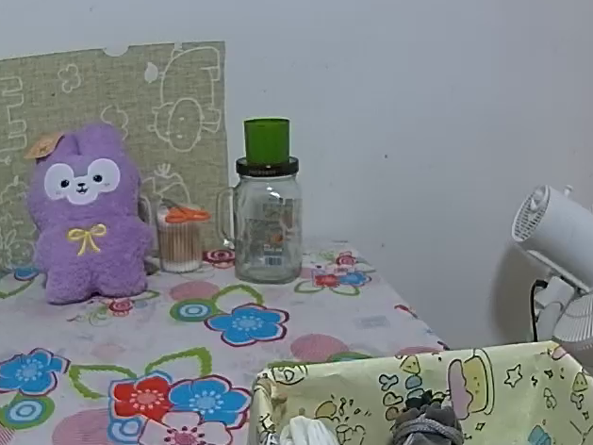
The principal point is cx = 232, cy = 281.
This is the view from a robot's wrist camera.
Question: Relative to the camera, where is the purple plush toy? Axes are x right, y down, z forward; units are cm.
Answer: (-16.8, -12.4, 65.1)

